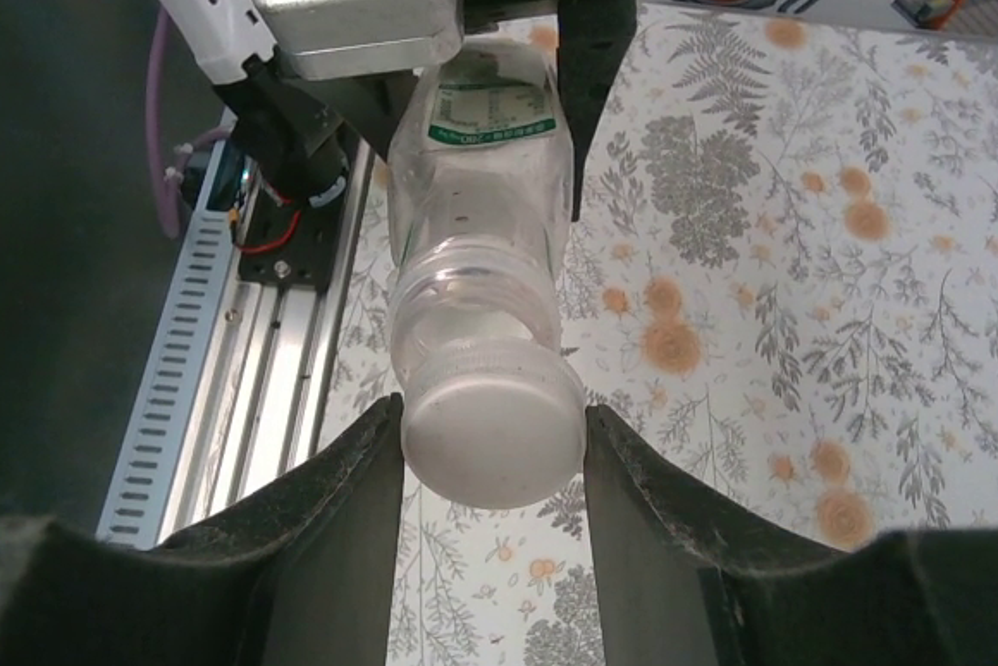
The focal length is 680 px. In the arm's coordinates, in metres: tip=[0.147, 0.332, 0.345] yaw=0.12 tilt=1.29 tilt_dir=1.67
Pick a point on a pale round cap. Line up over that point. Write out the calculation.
Pale round cap: at (487, 424)
Spot straight below the gripper: (496, 418)
Gap right in the picture ~ -0.003 m
Gap up in the picture ~ -0.006 m
Picture right, in the arm's axes = (cos(yaw), sin(yaw)) = (cos(0.12), sin(0.12)) = (0.993, 0.120)
Picture up, in the arm's axes = (-sin(yaw), cos(yaw)) = (-0.120, 0.993)
Move = gap right * picture right + gap up * picture up = -0.003 * (0.993, 0.120) + (-0.006) * (-0.120, 0.993) = (-0.002, -0.006) m
Goal = tip + move = (0.147, 0.332) + (-0.002, -0.006) = (0.145, 0.326) m
Length of the move = sqrt((-0.002)**2 + (-0.006)**2) = 0.006 m
Lined up before the move (within 0.02 m)? 0.006 < 0.02, so yes
